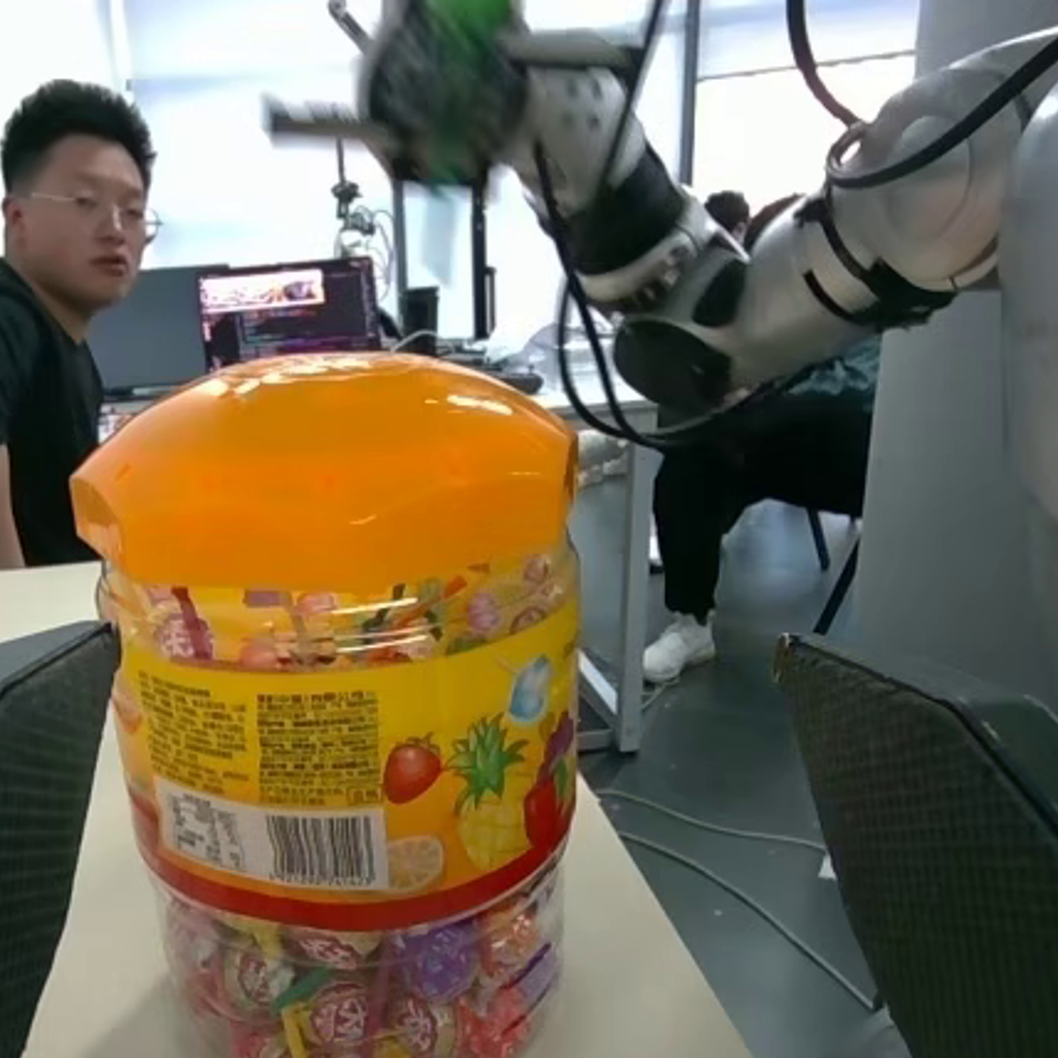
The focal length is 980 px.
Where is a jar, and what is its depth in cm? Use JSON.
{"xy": [342, 587], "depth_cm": 21.6}
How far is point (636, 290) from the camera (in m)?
0.458
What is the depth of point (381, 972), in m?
0.246
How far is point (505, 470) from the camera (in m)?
0.222
